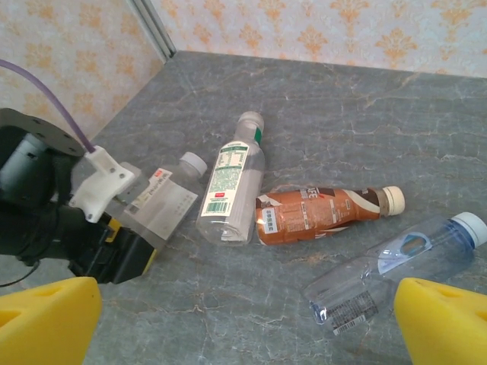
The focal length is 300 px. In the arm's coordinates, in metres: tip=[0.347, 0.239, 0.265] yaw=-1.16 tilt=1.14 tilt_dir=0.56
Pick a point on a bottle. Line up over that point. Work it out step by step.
Bottle: at (225, 220)
Going straight down, the gripper lands: below the picture
Gap right in the picture ≈ -0.084 m
Gap up in the picture ≈ 0.140 m
Picture right, in the arm's axes = (cos(yaw), sin(yaw)) = (cos(-1.16), sin(-1.16)) = (0.399, -0.917)
Picture up, in the arm's axes = (-sin(yaw), cos(yaw)) = (0.917, 0.399)
Move = gap right × picture right + gap up × picture up = -0.084 × (0.399, -0.917) + 0.140 × (0.917, 0.399) = (0.095, 0.133) m
Goal = tip + move = (0.347, 0.239) + (0.095, 0.133) = (0.442, 0.372) m
Distance to move = √(0.095² + 0.133²) = 0.163 m
Lined up before moving (within 0.02 m)? 0.163 ≥ 0.02, so no
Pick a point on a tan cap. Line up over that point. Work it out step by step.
Tan cap: at (394, 195)
Going straight down, the gripper lands: below the picture
Gap right in the picture ≈ 0.100 m
Gap up in the picture ≈ 0.156 m
Picture right, in the arm's axes = (cos(yaw), sin(yaw)) = (cos(-1.16), sin(-1.16)) = (0.399, -0.917)
Picture up, in the arm's axes = (-sin(yaw), cos(yaw)) = (0.917, 0.399)
Move = gap right × picture right + gap up × picture up = 0.100 × (0.399, -0.917) + 0.156 × (0.917, 0.399) = (0.183, -0.029) m
Goal = tip + move = (0.347, 0.239) + (0.183, -0.029) = (0.530, 0.210) m
Distance to move = √(0.183² + (-0.029)²) = 0.185 m
Lined up before moving (within 0.02 m)? 0.185 ≥ 0.02, so no
